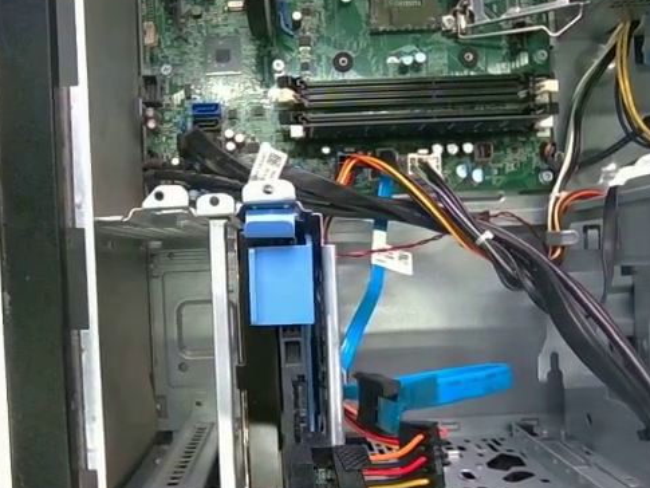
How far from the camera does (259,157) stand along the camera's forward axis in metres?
0.245

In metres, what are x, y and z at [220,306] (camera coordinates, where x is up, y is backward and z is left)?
(-0.021, -0.176, 0.035)

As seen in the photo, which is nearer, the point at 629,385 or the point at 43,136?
the point at 43,136

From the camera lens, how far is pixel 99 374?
161mm

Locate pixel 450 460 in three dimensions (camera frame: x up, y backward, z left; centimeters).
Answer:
(-11.9, -29.2, -6.9)

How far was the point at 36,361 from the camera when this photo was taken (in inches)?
6.01

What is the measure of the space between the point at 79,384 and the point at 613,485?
0.775 feet

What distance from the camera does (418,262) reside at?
0.339 m

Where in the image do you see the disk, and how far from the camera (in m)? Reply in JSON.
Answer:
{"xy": [280, 282], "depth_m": 0.175}

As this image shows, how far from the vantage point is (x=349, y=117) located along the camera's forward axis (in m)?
0.308

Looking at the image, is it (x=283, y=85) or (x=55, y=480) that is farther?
(x=283, y=85)

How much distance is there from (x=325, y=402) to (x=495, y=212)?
192 mm

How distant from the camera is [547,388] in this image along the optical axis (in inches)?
13.36

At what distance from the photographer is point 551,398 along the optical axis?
13.35 inches

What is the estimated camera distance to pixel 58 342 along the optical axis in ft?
0.503

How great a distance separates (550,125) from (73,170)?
0.255 meters

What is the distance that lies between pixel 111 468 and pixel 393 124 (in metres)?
0.223

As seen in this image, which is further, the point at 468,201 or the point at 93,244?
the point at 468,201
